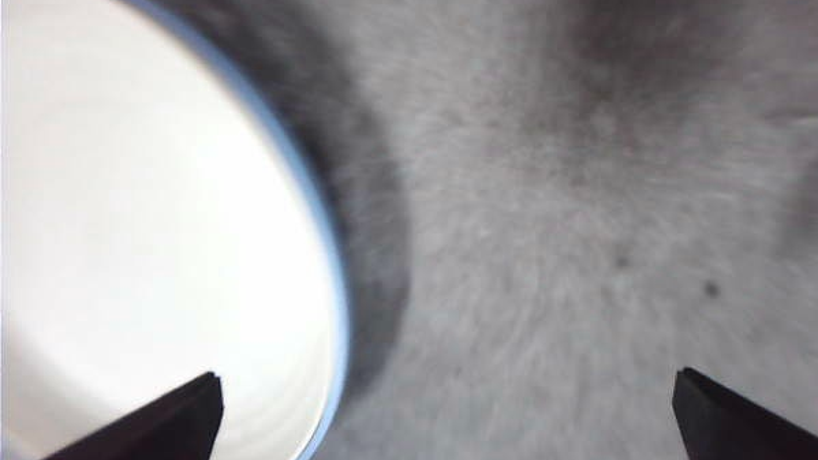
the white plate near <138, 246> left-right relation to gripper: left
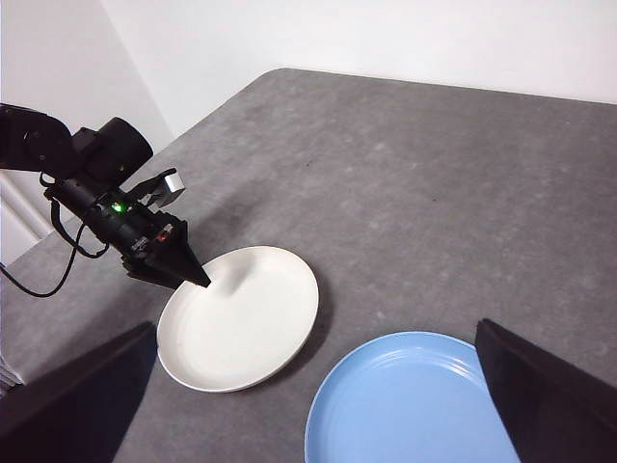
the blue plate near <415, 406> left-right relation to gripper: right
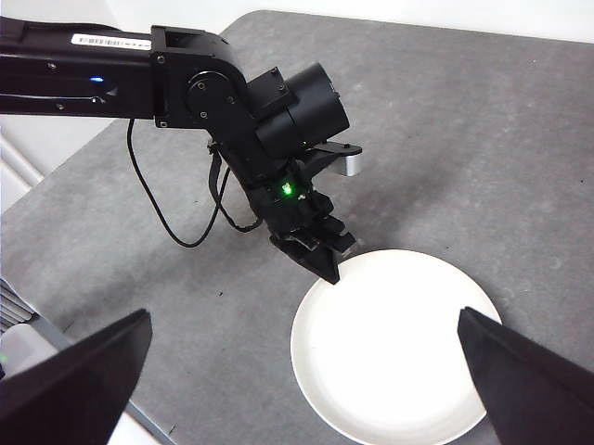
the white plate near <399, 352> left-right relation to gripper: right
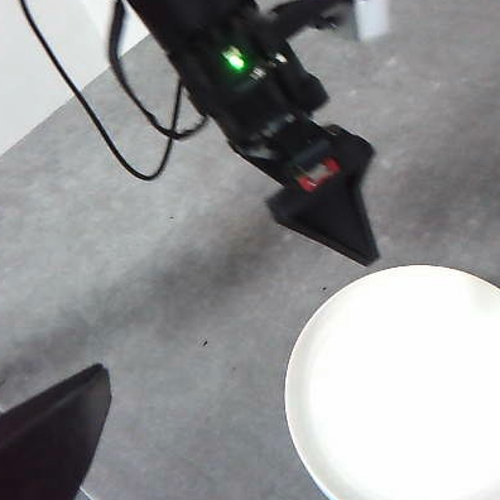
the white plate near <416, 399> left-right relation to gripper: right
